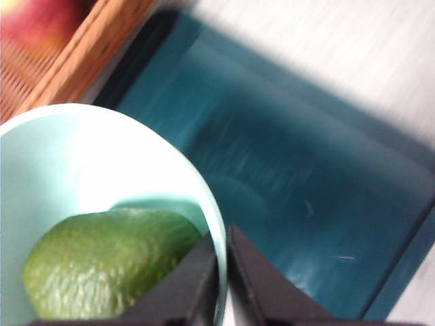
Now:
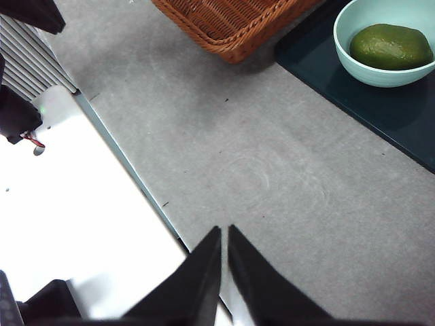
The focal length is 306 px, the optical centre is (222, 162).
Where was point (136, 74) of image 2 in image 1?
out of view
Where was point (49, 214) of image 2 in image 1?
out of view
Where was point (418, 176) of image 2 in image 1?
out of view
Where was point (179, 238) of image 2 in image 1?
out of view
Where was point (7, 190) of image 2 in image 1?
out of view
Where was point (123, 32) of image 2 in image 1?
out of view
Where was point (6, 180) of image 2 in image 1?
out of view
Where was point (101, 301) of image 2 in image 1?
out of view
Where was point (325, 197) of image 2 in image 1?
out of view
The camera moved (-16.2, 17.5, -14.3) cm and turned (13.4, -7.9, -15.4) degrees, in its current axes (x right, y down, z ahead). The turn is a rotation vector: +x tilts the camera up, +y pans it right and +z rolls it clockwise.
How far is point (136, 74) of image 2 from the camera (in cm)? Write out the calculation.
In image 1: out of view, so can't triangulate
Estimated depth ≈ 47.0 cm
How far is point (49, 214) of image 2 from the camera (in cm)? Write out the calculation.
In image 1: out of view, so can't triangulate
Estimated depth ≈ 40.0 cm
